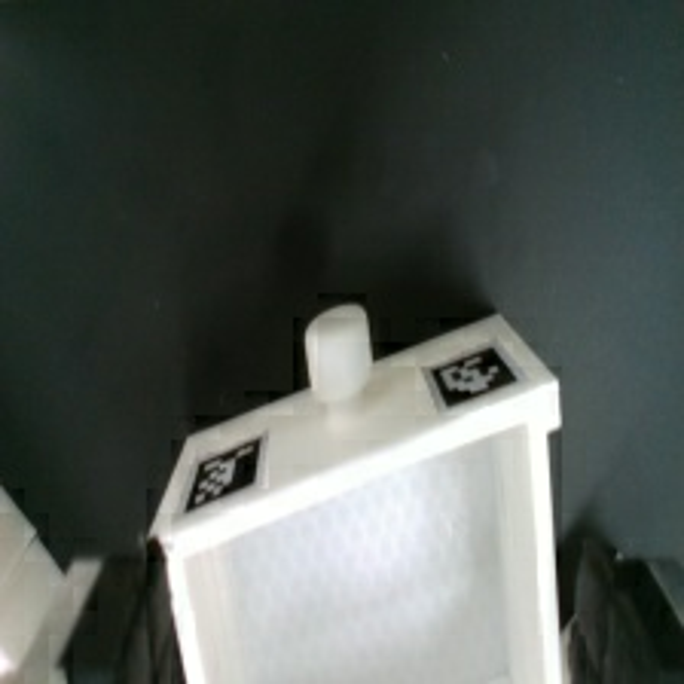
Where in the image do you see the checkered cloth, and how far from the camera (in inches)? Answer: I can't see the checkered cloth here.
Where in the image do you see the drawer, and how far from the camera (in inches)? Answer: (398, 435), 5.2 in
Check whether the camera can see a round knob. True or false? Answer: True
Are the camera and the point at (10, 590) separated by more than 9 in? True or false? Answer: False
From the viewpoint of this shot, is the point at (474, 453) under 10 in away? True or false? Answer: True
